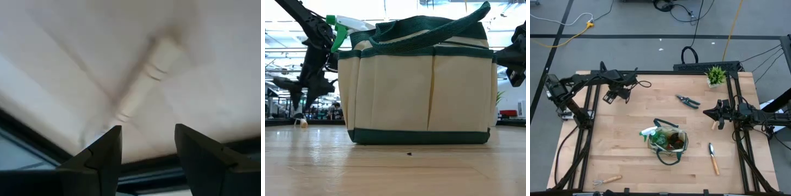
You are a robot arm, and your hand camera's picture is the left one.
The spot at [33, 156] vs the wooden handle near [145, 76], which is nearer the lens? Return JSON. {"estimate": "wooden handle near [145, 76]"}
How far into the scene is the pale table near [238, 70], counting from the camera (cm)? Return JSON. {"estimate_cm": 14.6}
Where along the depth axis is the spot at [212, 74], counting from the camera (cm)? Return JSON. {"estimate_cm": 14.9}
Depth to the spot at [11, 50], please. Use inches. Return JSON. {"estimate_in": 5.7}
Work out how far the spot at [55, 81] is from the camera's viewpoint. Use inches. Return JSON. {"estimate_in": 6.5}
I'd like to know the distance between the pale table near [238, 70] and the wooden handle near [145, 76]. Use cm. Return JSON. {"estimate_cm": 7.8}
